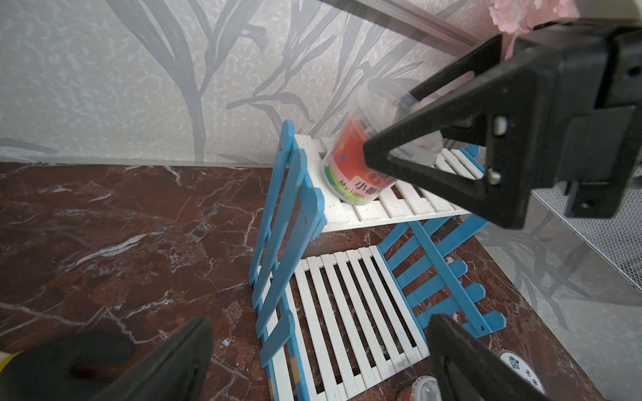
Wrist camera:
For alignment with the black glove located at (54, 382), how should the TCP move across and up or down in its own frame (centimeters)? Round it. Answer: left: 28 cm, down: 18 cm
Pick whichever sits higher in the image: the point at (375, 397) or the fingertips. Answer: the fingertips
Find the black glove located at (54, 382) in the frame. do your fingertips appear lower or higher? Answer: higher
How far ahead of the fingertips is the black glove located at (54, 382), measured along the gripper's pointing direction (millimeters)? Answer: 66 mm
